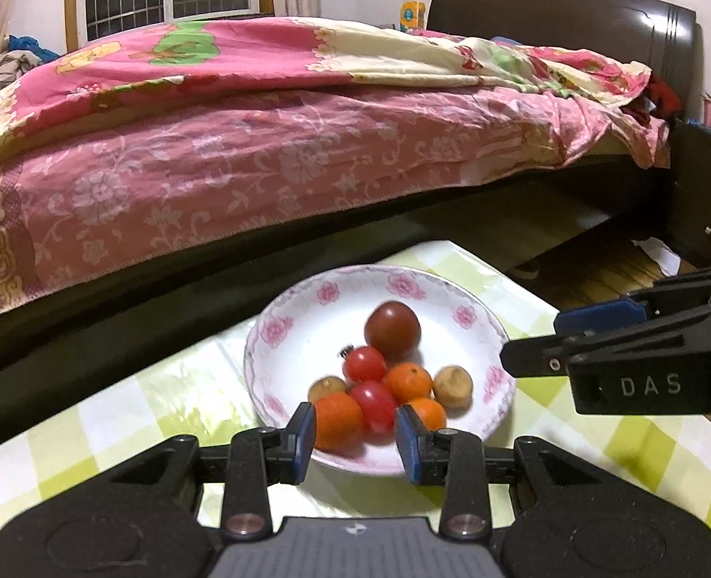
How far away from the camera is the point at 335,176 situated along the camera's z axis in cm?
32.3

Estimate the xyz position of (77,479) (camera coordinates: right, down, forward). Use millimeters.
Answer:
(-191, 124, 178)

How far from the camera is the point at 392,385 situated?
230 mm

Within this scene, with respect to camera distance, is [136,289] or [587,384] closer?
[587,384]

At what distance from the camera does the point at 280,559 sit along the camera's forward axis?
1.80 inches

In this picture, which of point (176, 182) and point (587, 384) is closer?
point (587, 384)

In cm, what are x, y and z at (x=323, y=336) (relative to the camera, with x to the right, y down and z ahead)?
(-2.5, 3.7, 28.9)

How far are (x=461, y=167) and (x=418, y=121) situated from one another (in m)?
0.080

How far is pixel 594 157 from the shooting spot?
59.4cm

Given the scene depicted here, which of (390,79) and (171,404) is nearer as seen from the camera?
(171,404)

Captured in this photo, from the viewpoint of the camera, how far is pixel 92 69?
253mm

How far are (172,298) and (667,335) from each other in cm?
30.0

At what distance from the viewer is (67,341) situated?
223mm

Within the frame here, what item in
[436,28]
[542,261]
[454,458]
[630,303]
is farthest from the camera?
[436,28]

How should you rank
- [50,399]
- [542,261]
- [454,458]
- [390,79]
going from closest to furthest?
[454,458], [50,399], [390,79], [542,261]

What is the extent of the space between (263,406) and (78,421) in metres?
0.157

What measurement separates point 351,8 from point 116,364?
10.270 feet

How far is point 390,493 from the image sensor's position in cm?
19.8

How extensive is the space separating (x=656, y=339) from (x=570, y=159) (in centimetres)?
53.0

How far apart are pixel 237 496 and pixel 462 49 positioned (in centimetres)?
58.0

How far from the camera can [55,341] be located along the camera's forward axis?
217 mm

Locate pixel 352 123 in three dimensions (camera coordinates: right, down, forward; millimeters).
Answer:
(-3, -150, 315)

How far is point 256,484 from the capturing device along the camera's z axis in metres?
0.070
